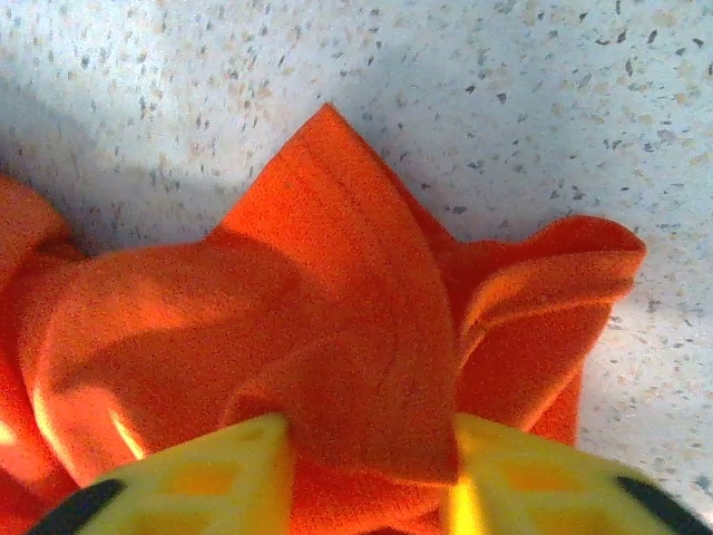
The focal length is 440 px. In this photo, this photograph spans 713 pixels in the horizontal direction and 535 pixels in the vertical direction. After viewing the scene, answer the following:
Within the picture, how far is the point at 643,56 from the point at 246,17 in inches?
4.22

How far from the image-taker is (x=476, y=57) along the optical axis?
11.3 centimetres

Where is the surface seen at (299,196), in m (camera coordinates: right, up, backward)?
(-0.016, 0.021, -0.121)

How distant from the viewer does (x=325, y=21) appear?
122 millimetres

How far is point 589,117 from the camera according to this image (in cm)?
10.8

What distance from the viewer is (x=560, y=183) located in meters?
0.114

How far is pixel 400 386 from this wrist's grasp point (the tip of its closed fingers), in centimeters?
1.3

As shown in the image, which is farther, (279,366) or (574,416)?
(574,416)

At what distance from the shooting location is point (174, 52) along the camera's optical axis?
138 mm

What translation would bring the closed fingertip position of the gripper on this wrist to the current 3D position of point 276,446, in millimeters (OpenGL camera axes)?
(-16, 3, 15)

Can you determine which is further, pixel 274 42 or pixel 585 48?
pixel 274 42

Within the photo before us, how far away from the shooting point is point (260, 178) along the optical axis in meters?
0.129

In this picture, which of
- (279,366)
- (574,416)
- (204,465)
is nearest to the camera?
(204,465)

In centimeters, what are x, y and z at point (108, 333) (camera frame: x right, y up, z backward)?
(-6.9, -1.7, -12.0)

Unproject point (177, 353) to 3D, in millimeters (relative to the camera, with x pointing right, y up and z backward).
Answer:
(-49, -22, -117)

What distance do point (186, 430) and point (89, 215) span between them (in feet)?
0.326

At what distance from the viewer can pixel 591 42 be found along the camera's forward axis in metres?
0.105

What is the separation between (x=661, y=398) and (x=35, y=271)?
187 mm

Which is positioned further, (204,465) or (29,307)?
(29,307)

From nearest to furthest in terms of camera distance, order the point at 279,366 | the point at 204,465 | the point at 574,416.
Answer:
the point at 204,465
the point at 279,366
the point at 574,416

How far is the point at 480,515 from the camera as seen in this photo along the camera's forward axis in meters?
0.065

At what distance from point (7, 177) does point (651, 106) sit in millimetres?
214

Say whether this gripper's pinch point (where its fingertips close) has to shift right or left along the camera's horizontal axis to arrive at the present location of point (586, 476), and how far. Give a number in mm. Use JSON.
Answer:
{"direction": "right", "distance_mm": 33}

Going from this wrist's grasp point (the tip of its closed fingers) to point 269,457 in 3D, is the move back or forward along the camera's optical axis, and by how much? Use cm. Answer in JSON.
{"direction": "back", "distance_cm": 2.0}

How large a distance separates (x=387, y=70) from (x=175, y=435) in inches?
4.42

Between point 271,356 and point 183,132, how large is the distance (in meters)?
0.082

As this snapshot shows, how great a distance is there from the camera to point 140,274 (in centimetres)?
12.3
